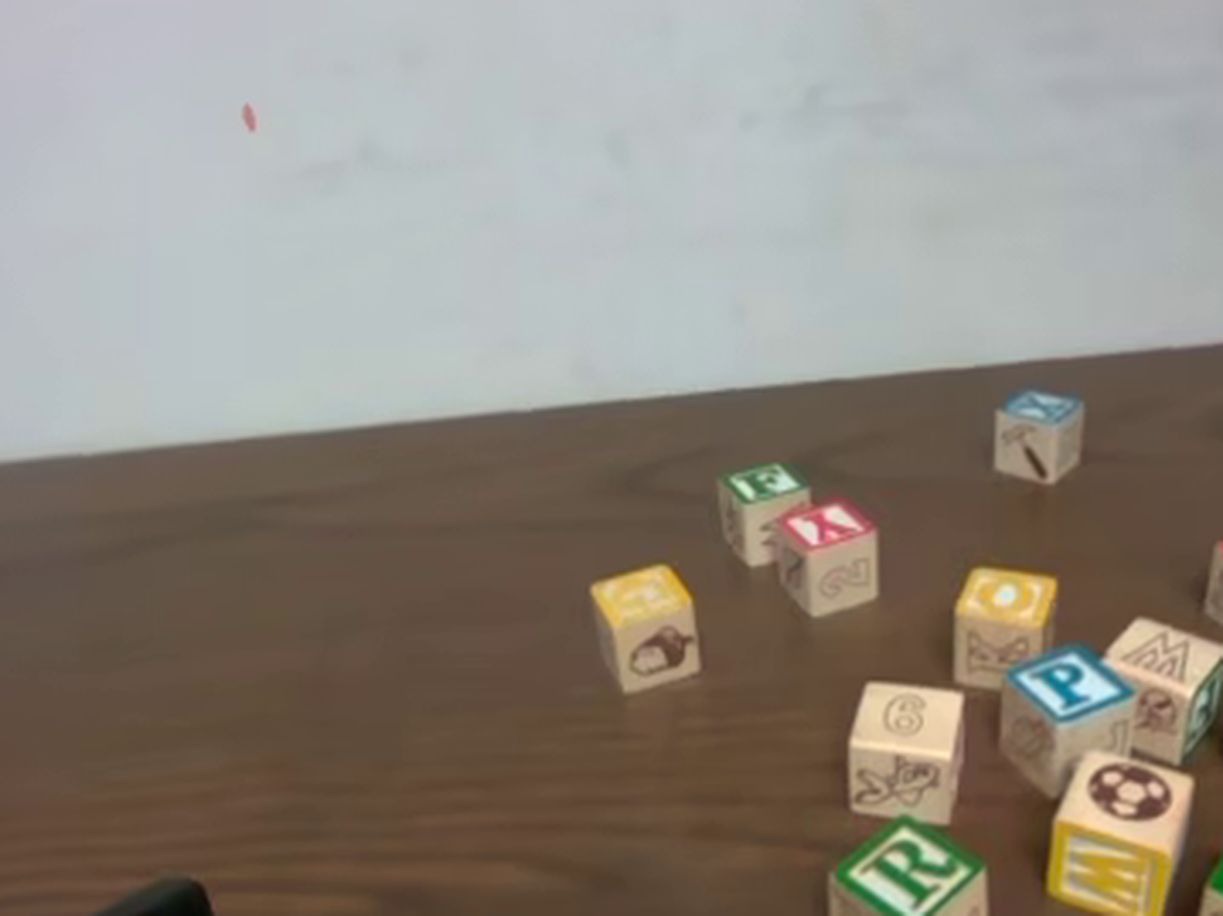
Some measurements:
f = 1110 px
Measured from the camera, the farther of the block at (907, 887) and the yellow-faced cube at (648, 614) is the yellow-faced cube.
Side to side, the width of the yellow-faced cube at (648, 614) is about 3.3 centimetres.
